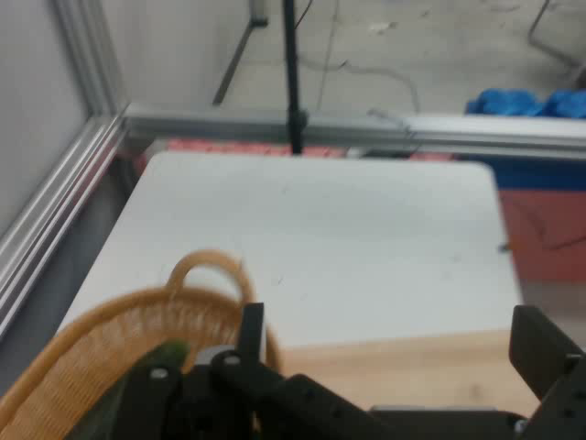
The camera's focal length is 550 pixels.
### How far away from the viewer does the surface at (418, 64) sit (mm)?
I'd say 3396 mm.

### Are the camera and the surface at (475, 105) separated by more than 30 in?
yep

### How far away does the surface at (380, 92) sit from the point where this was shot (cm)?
317.6 cm from the camera.

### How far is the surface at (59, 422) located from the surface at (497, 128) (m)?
Around 0.812 m, point to point.

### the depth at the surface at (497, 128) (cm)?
I'd estimate 98.0 cm.

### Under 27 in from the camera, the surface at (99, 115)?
nope

